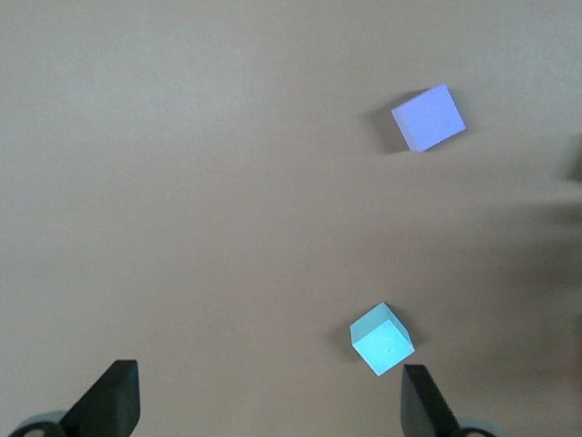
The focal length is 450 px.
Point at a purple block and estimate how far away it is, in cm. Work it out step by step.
Pixel: (427, 119)
Opposite edges: (417, 96), (440, 141)
Size in pixels = sqrt((440 - 417)^2 + (141 - 96)^2) = 51 px
Real size ≈ 6.0 cm
Depth = focal length * real size / size in pixels = 450 * 6.0 / 51 = 52.9 cm
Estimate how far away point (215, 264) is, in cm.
64.1
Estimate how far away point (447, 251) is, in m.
0.623
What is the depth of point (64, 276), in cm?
65.6
